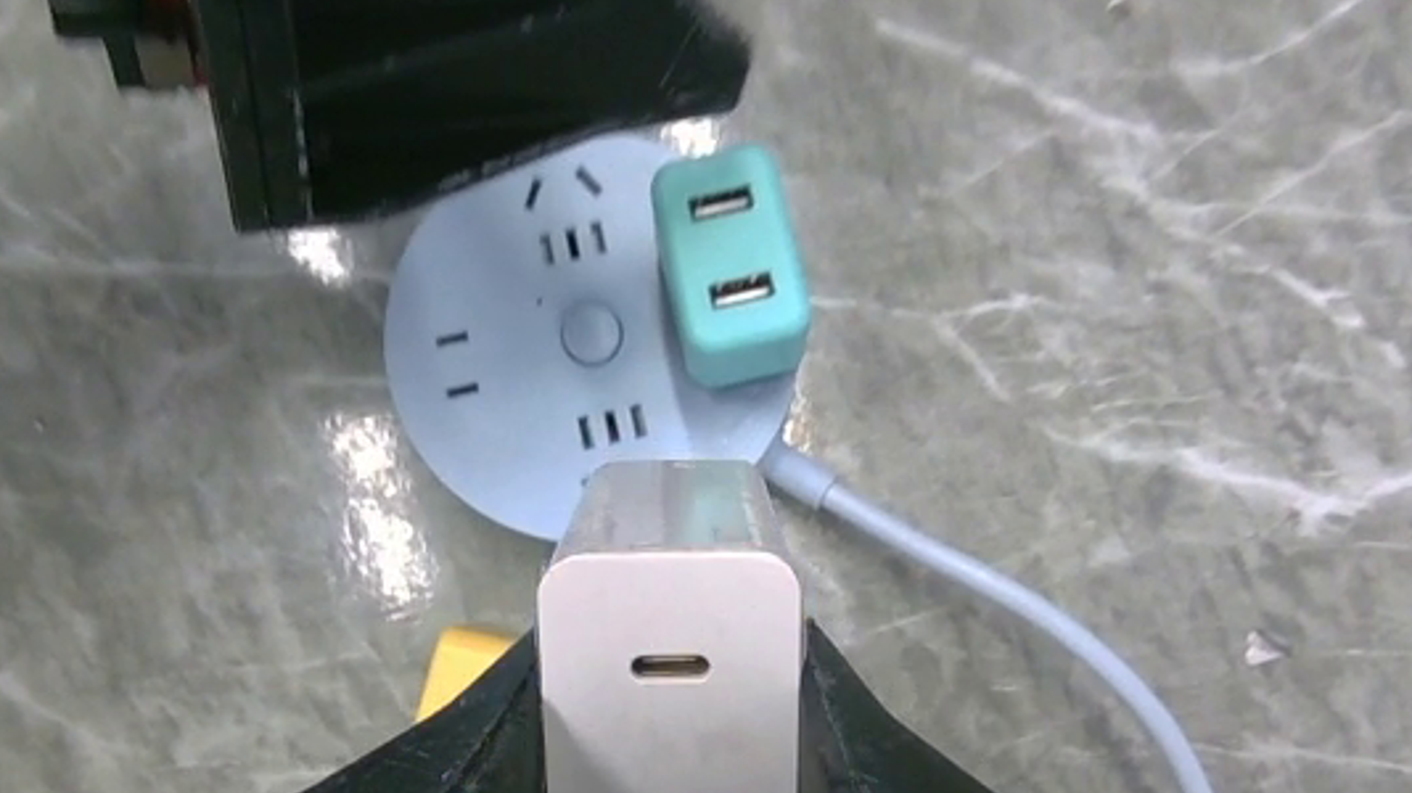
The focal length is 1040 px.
(1) After exchanging the positions of the teal USB adapter and the white HONOR charger plug, would the camera see the white HONOR charger plug as the more distant of the two?
Solution: yes
(2) Splitting the image with a vertical line between the round pale-blue socket hub and the teal USB adapter, is the teal USB adapter in the right or left part?
Solution: right
(3) Which side of the teal USB adapter is the midpoint between the teal USB adapter and the round pale-blue socket hub, right or left?
Solution: left
